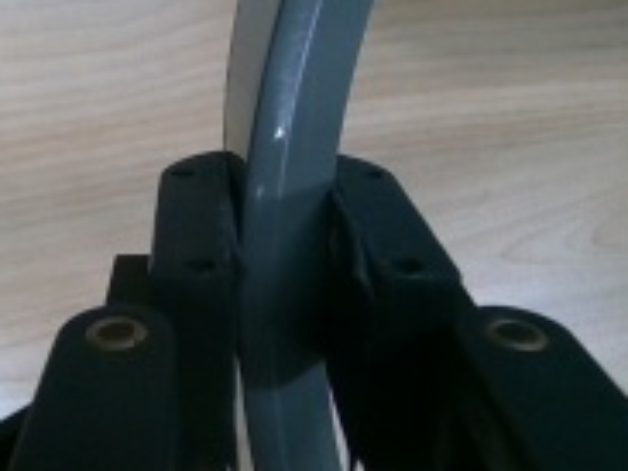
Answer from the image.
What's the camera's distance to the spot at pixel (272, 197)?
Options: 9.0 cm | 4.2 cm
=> 9.0 cm
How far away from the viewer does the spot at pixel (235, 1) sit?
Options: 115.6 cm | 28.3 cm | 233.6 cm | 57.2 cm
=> 28.3 cm
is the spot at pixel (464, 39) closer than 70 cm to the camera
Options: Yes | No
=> Yes
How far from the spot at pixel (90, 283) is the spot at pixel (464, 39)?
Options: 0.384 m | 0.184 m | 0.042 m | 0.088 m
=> 0.184 m
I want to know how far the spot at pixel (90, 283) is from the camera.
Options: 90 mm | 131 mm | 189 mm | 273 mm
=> 273 mm
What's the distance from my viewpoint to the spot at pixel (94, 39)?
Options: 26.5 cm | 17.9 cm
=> 26.5 cm
